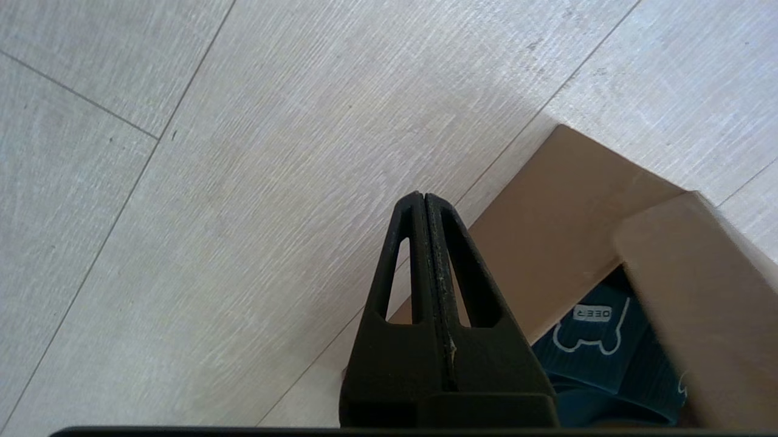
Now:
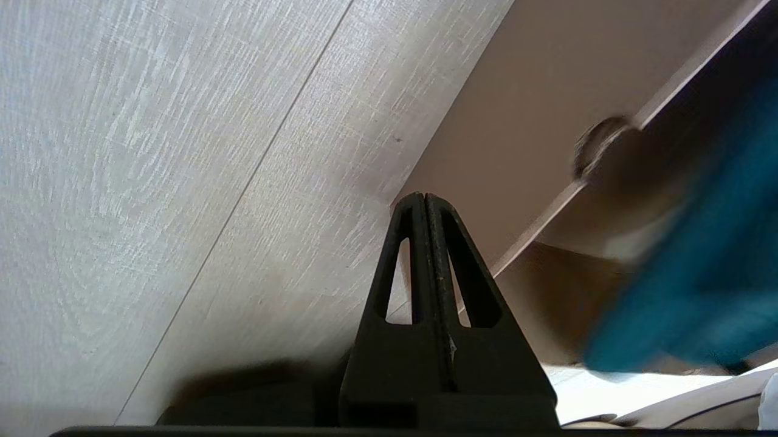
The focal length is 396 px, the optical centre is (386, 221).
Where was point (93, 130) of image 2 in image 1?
[193, 358]
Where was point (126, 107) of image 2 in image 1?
[219, 346]
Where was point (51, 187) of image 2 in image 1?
[148, 392]
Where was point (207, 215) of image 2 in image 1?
[251, 412]
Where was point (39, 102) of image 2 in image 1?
[166, 343]
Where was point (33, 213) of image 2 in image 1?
[126, 409]
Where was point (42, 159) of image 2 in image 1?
[151, 375]
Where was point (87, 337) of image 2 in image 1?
out of view
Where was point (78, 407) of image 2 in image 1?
out of view
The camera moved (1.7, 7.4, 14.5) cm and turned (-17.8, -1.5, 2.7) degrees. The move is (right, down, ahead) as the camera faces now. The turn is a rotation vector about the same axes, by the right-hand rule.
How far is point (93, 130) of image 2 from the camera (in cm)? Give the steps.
Match in image 1: (193, 358)
Lens distortion: small
Corrected for the turn = (193, 358) rotated by (17.8, 1.5, -2.7) degrees = (220, 237)
Disparity in x = 220 - 93 = 127 px
Pixels from centre = 220 - 386 = -166 px
Depth = (focal length * move right - pixels from centre * move ahead) / disparity = (396 * 1.7 - (-166) * 14.5) / 127 = (673.2 - (-2407)) / 127 = 3080.2 / 127 = 24.3 cm
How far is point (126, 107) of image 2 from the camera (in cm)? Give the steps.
Match in image 1: (219, 346)
Lens distortion: small
Corrected for the turn = (219, 346) rotated by (17.8, 1.5, -2.7) degrees = (242, 225)
Disparity in y = 225 - 107 = 118 px
Pixels from centre = 225 - 221 = 4 px
Depth = (focal length * move down - pixels from centre * move ahead) / disparity = (396 * 7.4 - 4 * 14.5) / 118 = (2930.4 - 58) / 118 = 2872.4 / 118 = 24.3 cm
